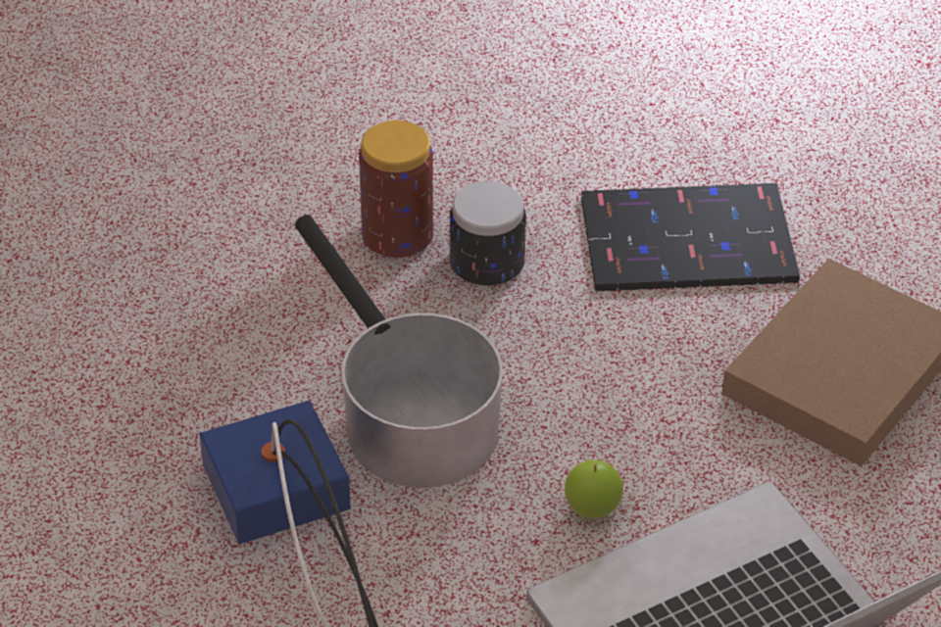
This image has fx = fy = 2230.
### What depth does the camera see the book @ x=688, y=237 at? Use m.
2.63 m.

### What depth does the camera see the box @ x=840, y=361 at? Use m.
2.45 m.

### What depth does the camera see pixel x=458, y=402 at? Use m.
2.45 m.

### What depth does the camera see the jar @ x=487, y=233 at? Use m.
2.52 m.

### What depth does the camera see pixel x=217, y=450 at? Use m.
2.33 m.

### What depth does the camera see pixel x=912, y=228 at? Use m.
2.66 m.

### Depth estimate for pixel x=881, y=611, please. Use m.
2.07 m.

